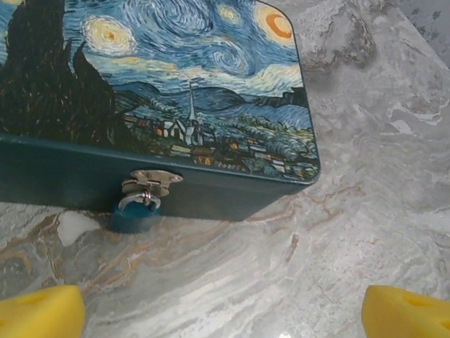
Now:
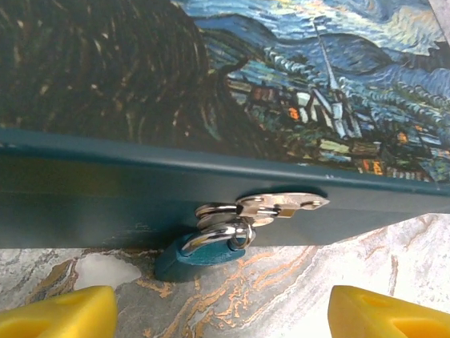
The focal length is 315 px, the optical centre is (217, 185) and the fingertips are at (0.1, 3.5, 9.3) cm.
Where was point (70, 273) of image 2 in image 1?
[55, 221]
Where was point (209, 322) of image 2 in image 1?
[142, 260]
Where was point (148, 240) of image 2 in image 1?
[102, 203]
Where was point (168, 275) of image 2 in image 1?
[116, 227]
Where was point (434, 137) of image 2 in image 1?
[261, 147]
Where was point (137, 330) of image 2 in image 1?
[93, 258]
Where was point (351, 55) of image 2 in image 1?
[211, 100]
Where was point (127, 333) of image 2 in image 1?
[87, 259]
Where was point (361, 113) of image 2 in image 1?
[207, 132]
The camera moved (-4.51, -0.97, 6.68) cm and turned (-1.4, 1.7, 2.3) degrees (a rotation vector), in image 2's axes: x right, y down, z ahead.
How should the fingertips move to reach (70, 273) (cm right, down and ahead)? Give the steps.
Same point in image 1: (55, 221)
Lens distortion: small
Corrected for the turn = (55, 221) rotated by (1.4, -1.7, -2.3) degrees = (45, 220)
Shift in y = 220 - 273 = -53 px
Pixels from centre = 220 - 185 = 35 px
Depth = (focal length × move down - pixels from centre × move ahead) / shift = (315 × (-0.97) - 35 × 6.68) / (-53) = (-305.55 - 233.8) / (-53) = -539.35 / (-53) = 10.2 cm
Right of the camera = (x - centre x) × depth / focal length = (70 - 217) × 10.2 / 315 = -4.8 cm
Down from the camera = (y - centre y) × depth / focal length = (273 - 185) × 10.2 / 315 = 2.8 cm
From the fingertips = (right, down, depth) - fingertips = (-4.8, 2.8, 10.2) - (0.1, 3.5, 9.3) = (-4.9, -0.7, 0.9) cm
Between the fingers? maybe
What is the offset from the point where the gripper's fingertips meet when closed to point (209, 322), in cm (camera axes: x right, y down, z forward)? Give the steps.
Same point in image 1: (142, 260)
Lens distortion: small
Corrected for the turn = (142, 260) rotated by (1.4, -1.7, -2.3) degrees = (135, 256)
Shift in x = 135 - 209 = -74 px
Pixels from centre = 135 - 217 = -82 px
Depth = (focal length × move right - pixels from centre × move ahead) / shift = (315 × (-4.51) - (-82) × 6.68) / (-74) = (-1420.65 - (-547.76)) / (-74) = -872.89 / (-74) = 11.8 cm
Right of the camera = (x - centre x) × depth / focal length = (209 - 217) × 11.8 / 315 = -0.3 cm
Down from the camera = (y - centre y) × depth / focal length = (322 - 185) × 11.8 / 315 = 5.1 cm
From the fingertips = (right, down, depth) - fingertips = (-0.3, 5.1, 11.8) - (0.1, 3.5, 9.3) = (-0.4, 1.6, 2.5) cm
Between the fingers? no
